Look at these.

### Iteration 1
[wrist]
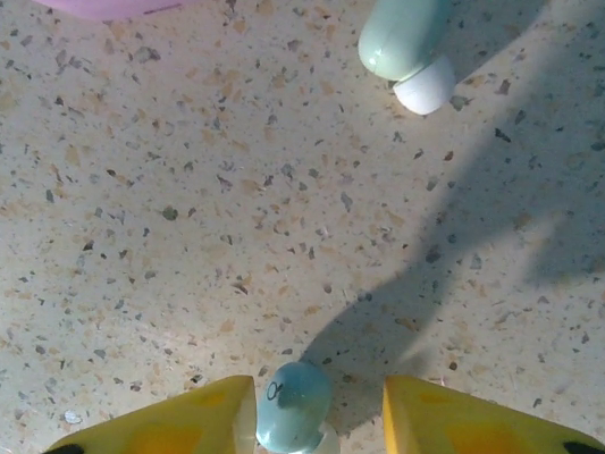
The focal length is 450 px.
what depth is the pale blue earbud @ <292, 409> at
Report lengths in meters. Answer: 0.096
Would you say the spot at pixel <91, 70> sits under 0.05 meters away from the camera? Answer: nope

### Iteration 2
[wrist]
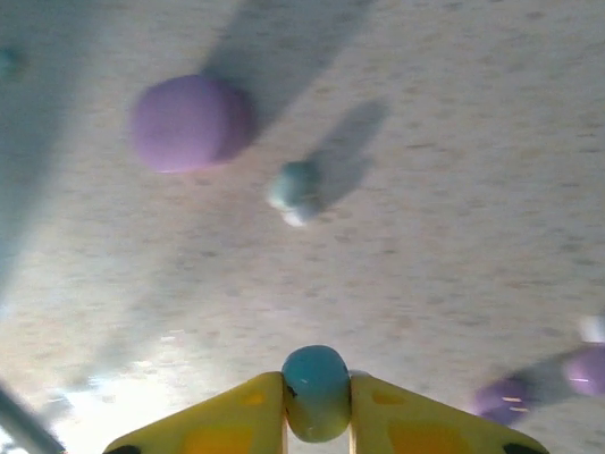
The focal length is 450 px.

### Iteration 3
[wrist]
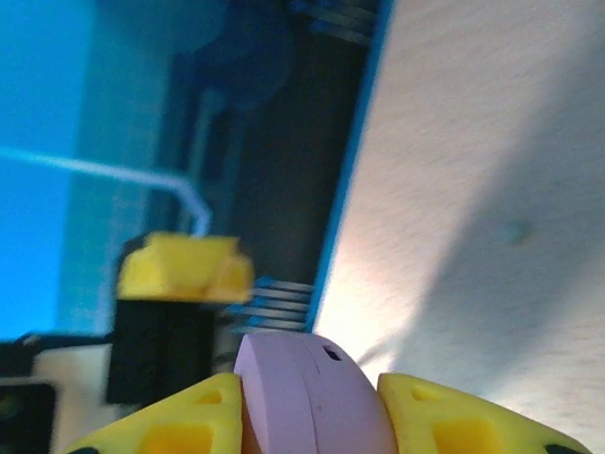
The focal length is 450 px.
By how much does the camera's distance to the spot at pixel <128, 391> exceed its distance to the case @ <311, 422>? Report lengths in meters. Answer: 0.143
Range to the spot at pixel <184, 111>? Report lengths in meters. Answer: 0.681
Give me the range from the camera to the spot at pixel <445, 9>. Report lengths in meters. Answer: 0.512
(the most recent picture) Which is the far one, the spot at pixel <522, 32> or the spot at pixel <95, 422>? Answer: spot at pixel <522, 32>
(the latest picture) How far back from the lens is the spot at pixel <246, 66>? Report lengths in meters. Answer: 0.691

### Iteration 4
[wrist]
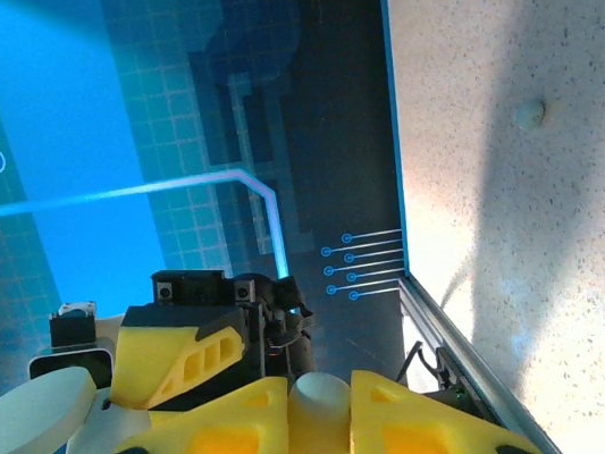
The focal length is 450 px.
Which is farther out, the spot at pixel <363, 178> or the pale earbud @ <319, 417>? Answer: spot at pixel <363, 178>
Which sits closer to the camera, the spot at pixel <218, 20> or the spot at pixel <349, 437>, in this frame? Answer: spot at pixel <349, 437>
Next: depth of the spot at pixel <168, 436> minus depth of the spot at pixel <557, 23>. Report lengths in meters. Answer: -0.195
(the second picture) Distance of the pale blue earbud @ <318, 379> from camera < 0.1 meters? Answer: yep
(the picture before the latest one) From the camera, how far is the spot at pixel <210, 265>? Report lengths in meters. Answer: 0.196
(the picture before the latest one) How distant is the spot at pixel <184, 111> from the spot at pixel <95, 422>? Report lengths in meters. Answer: 0.545
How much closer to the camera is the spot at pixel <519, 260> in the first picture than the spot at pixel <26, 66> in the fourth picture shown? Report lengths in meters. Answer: 0.576
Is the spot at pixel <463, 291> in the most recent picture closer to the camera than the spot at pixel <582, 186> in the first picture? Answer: nope
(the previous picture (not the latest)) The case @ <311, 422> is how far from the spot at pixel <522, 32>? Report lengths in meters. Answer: 0.416
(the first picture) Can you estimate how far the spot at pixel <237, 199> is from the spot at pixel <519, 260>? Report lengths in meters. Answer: 0.066
